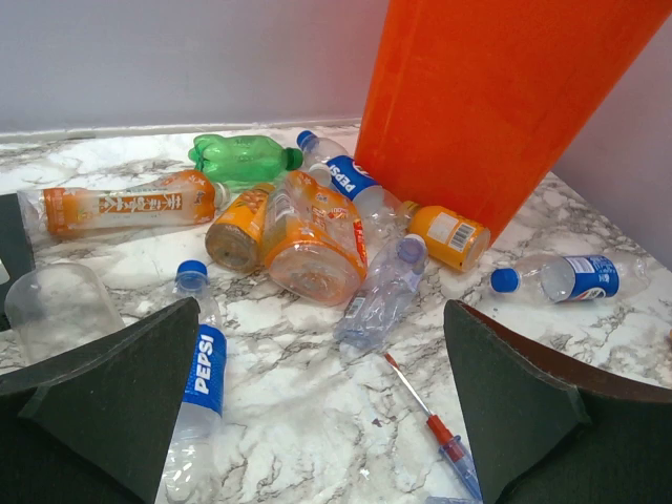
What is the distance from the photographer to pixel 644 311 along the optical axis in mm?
575

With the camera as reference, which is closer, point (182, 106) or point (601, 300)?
point (601, 300)

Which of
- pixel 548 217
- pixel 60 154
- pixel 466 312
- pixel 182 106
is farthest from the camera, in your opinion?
pixel 548 217

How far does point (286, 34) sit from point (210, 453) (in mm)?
573

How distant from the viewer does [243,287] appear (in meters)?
0.450

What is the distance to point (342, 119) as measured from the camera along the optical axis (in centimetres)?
76.5

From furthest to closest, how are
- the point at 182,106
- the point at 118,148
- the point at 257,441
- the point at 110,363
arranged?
the point at 182,106 → the point at 118,148 → the point at 257,441 → the point at 110,363

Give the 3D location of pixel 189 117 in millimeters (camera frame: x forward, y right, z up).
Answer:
(643, -236, 220)

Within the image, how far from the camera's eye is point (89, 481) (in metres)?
0.084

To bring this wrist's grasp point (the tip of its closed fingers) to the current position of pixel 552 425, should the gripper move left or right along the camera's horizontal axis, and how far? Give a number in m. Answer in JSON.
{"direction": "right", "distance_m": 0.046}

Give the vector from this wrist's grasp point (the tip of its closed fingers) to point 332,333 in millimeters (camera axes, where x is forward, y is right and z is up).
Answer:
(283, -1, -61)

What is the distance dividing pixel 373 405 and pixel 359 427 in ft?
0.086

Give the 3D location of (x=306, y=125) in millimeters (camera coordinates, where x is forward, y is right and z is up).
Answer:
(721, -59, 231)

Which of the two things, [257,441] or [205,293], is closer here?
[257,441]

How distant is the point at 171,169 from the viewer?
557 mm

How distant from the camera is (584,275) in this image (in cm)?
51.3

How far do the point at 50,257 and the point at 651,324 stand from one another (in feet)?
2.448

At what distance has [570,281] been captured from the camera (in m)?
0.509

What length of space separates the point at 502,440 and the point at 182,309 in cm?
10.1

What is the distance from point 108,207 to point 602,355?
0.588 m

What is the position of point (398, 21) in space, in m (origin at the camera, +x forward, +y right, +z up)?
(0.452, 0.065, 0.261)

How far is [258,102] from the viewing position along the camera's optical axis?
678 mm

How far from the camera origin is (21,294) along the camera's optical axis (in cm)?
33.2

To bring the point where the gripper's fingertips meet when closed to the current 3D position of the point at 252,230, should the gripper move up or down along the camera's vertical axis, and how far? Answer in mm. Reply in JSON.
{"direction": "up", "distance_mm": 47}

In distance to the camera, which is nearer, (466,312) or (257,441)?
(466,312)

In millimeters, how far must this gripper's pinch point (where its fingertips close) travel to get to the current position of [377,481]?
261

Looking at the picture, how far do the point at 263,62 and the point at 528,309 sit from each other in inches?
20.76
